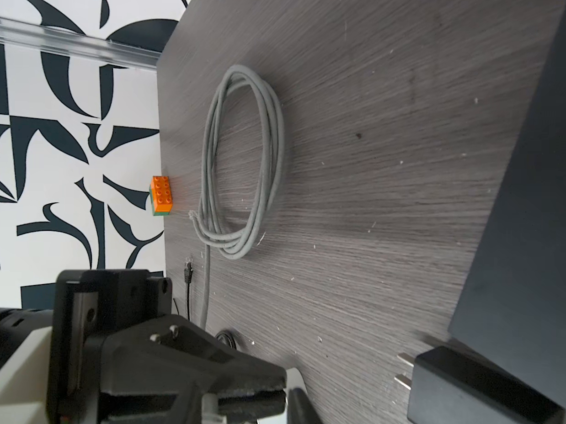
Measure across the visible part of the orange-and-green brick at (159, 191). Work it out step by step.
Physical size ~ 7.6 cm
Endpoints: (157, 176), (164, 214)
Size in pixels = sqrt((164 - 157)**2 + (214 - 176)**2) = 39 px
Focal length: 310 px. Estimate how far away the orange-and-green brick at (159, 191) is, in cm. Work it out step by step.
Depth = focal length * physical size / size in pixels = 310 * 7.6 / 39 = 60.4 cm
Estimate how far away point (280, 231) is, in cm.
29.7
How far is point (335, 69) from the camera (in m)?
0.22
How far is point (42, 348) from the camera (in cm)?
12.8
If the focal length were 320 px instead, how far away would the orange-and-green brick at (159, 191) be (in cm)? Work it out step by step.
Depth = focal length * physical size / size in pixels = 320 * 7.6 / 39 = 62.4 cm
